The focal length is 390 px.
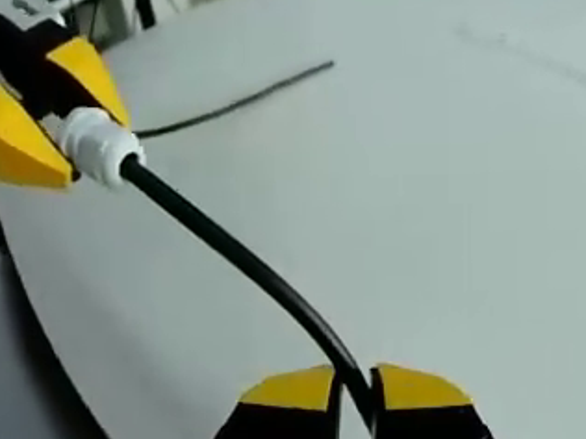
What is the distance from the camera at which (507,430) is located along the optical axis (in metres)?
0.164

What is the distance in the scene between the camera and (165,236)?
0.939 ft

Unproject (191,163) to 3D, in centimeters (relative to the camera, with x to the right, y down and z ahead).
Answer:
(-9.0, -4.7, 33.8)

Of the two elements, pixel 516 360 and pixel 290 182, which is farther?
pixel 290 182

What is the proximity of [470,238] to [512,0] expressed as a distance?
1.911ft

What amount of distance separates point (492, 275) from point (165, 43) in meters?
0.538

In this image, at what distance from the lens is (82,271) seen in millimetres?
273

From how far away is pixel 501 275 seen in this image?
8.93 inches

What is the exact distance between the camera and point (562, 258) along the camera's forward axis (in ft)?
0.736

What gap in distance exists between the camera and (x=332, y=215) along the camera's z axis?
27.9cm

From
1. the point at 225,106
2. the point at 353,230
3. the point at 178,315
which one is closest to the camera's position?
the point at 178,315

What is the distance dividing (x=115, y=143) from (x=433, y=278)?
0.198 meters

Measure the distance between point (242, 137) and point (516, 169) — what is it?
0.243m

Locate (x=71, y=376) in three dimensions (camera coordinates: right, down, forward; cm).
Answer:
(-14.9, 10.7, 21.7)

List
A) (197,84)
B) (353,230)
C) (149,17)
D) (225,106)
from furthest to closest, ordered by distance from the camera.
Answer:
(149,17)
(197,84)
(225,106)
(353,230)

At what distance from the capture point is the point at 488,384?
0.184 metres

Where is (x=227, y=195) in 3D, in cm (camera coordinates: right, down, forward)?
(-5.2, -1.8, 30.6)

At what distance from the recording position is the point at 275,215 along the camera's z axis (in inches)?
11.28

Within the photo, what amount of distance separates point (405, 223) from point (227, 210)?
0.432 ft

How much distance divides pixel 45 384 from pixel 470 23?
0.653 meters

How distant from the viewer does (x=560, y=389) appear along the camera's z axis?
170 millimetres

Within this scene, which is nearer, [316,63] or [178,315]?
[178,315]
